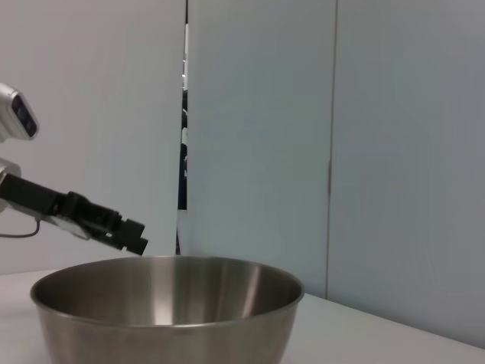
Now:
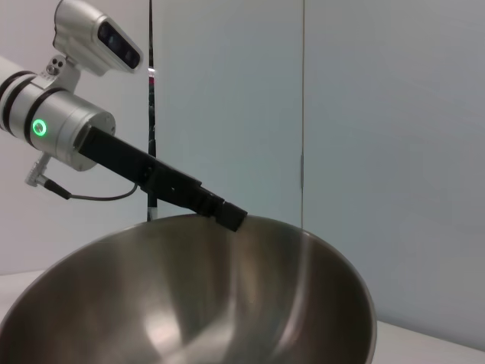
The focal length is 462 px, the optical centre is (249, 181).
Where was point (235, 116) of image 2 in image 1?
[264, 122]
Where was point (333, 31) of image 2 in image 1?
[362, 42]
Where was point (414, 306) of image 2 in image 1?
[438, 310]
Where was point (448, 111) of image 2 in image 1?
[475, 120]
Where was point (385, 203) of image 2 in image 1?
[412, 209]
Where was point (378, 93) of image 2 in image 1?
[406, 102]
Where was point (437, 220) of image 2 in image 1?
[463, 226]
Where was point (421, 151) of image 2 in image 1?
[448, 159]
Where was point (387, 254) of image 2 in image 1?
[413, 259]
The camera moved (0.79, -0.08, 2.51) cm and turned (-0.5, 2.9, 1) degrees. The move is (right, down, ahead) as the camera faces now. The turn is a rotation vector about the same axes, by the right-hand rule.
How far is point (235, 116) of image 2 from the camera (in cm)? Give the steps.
Match in image 1: (264, 122)
Lens distortion: small
Corrected for the turn = (264, 122) rotated by (0.5, -2.9, -1) degrees = (240, 118)
Shift in x = 240 - 235 = 5 px, too small to triangulate
Estimated depth: about 75.1 cm
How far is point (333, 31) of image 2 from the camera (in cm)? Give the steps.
Match in image 1: (362, 42)
Lens distortion: small
Corrected for the turn = (362, 42) rotated by (0.5, -2.9, -1) degrees = (335, 37)
Shift in y = 37 - 31 = 6 px, too small to triangulate
Estimated depth: about 60.6 cm
